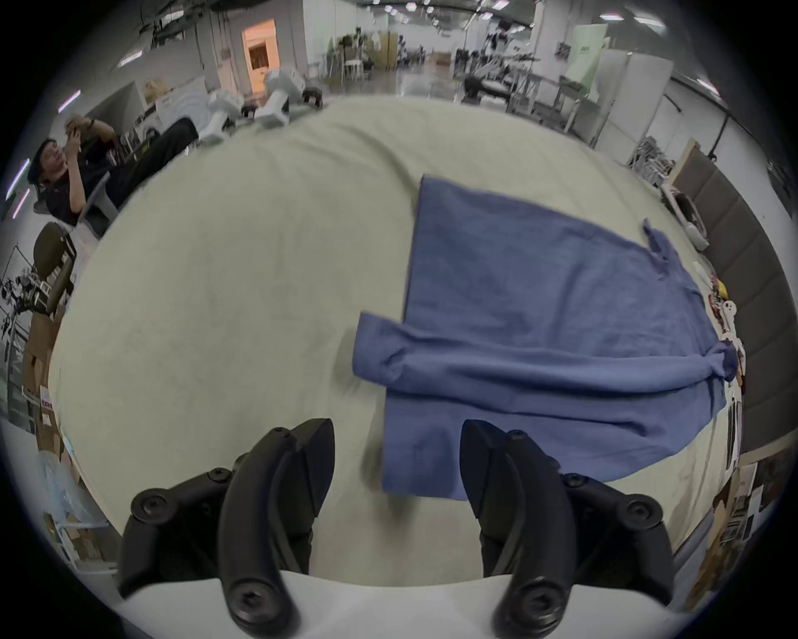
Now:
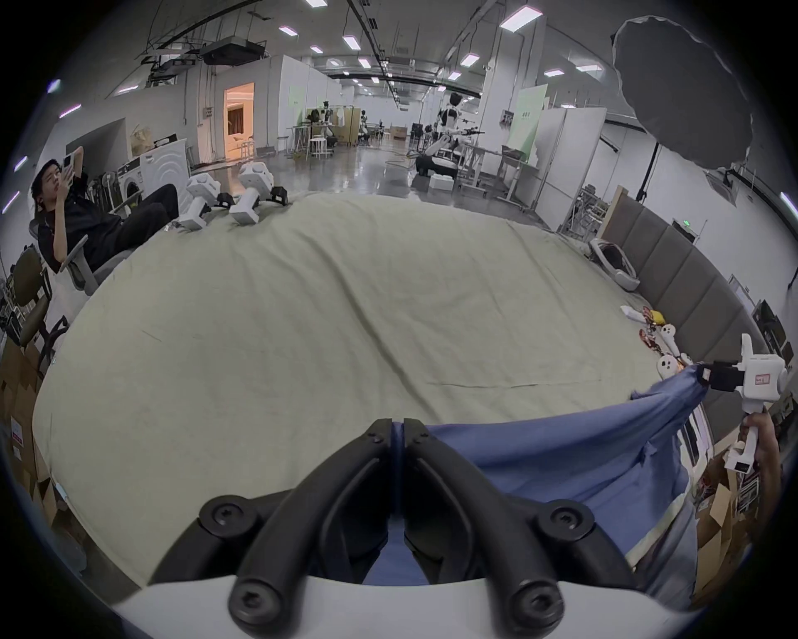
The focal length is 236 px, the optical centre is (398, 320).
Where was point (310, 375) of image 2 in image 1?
[345, 261]
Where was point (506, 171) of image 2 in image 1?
[563, 103]
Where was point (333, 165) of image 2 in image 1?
[371, 87]
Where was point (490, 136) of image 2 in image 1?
[546, 65]
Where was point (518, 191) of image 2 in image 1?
[576, 125]
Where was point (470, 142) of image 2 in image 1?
[523, 69]
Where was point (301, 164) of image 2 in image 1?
[337, 87]
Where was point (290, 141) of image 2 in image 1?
[322, 68]
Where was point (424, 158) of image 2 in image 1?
[473, 80]
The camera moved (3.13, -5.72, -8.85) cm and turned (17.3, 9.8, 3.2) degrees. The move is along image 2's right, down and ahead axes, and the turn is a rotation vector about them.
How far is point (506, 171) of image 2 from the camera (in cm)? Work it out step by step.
Match in image 1: (563, 103)
Lens distortion: too large to triangulate
Depth by eye ≈ 365.1 cm
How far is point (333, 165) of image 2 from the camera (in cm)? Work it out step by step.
Match in image 1: (371, 87)
Lens distortion: too large to triangulate
Depth by eye ≈ 362.5 cm
